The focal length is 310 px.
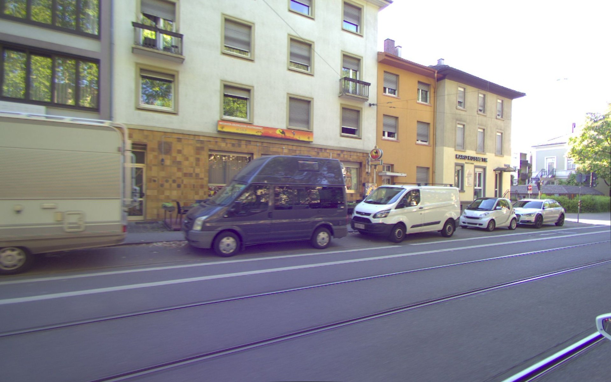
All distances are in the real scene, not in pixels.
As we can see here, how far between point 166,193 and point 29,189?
26.5 feet

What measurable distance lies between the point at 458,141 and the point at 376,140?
7.61 m

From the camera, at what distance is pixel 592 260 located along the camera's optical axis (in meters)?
7.71

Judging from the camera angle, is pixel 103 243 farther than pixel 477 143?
No

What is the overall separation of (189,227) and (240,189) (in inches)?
62.4

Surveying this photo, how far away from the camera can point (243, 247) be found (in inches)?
355

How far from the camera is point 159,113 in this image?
45.2ft

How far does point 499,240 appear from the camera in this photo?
11.0 metres

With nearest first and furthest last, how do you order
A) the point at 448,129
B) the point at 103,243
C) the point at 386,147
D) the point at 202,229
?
the point at 103,243 → the point at 202,229 → the point at 386,147 → the point at 448,129

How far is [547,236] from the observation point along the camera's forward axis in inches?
470

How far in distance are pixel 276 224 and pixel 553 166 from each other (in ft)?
191

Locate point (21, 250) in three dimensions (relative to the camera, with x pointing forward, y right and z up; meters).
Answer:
(6.01, -5.50, -1.05)

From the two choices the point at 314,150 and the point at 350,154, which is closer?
the point at 314,150

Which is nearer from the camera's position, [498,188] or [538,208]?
[538,208]

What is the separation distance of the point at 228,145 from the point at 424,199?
368 inches

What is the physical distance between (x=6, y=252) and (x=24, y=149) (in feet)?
6.22

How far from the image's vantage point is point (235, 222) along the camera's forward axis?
8129 millimetres

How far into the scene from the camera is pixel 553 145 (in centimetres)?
5026

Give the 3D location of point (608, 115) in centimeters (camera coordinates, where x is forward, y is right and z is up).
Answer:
(4115, 3952, 986)

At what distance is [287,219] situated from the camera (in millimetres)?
8851

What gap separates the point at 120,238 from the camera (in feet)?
21.9

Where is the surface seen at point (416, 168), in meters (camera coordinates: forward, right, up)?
(22.64, 7.85, 1.74)

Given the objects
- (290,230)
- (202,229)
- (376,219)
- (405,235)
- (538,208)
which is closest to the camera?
(202,229)
